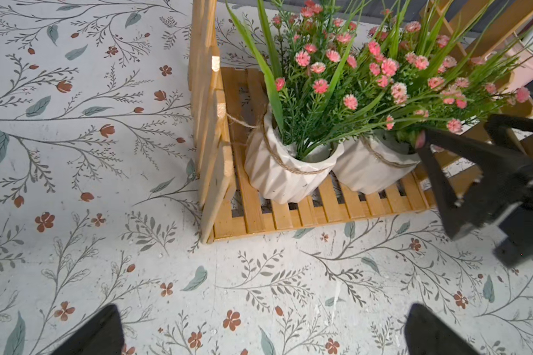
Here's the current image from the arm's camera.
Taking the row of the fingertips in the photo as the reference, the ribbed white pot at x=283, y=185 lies above it.
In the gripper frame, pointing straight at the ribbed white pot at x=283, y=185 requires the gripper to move down.
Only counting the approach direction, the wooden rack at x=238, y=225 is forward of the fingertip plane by 17 cm.
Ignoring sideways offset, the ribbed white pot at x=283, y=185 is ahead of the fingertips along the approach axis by 18 cm.
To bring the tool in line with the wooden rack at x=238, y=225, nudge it left.
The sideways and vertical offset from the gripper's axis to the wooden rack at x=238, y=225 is 2 cm to the left and 11 cm down.
